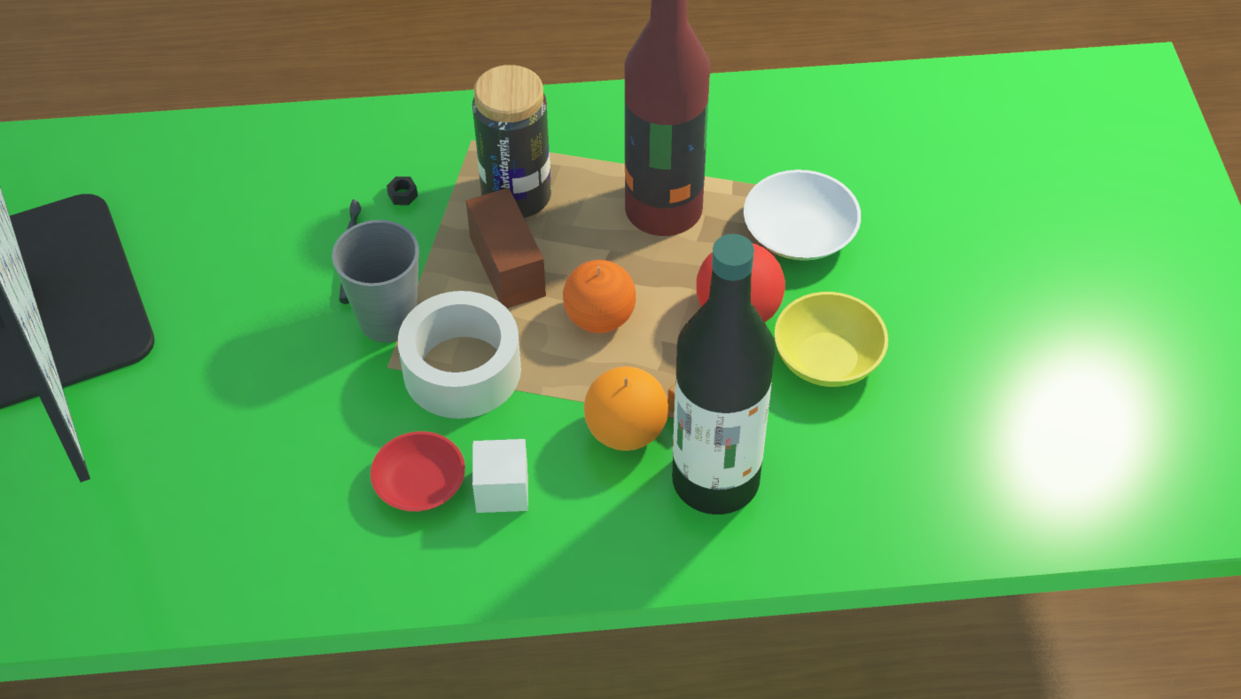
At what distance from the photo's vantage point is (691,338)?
50.50 inches

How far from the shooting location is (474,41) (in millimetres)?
2858

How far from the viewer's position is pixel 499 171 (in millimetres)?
1574

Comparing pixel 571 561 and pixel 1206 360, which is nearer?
pixel 571 561

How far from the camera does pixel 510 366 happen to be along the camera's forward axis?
1475mm

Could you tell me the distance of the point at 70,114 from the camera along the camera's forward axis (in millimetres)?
2756

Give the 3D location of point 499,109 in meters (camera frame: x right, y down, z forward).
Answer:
(-0.109, -0.216, 1.516)

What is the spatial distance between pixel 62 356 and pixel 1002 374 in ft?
2.781

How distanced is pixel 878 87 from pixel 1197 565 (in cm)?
60.1

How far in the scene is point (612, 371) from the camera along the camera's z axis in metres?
1.446

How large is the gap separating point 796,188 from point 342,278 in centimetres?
45.4

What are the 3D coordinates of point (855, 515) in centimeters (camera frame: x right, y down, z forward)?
(20.0, 14.1, 142.9)

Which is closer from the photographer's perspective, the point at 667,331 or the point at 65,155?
the point at 667,331

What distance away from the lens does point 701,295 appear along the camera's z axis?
1.518 meters

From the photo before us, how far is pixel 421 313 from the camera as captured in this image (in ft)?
4.924

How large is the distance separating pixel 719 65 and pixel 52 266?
4.835 ft

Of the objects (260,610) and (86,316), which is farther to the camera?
(86,316)
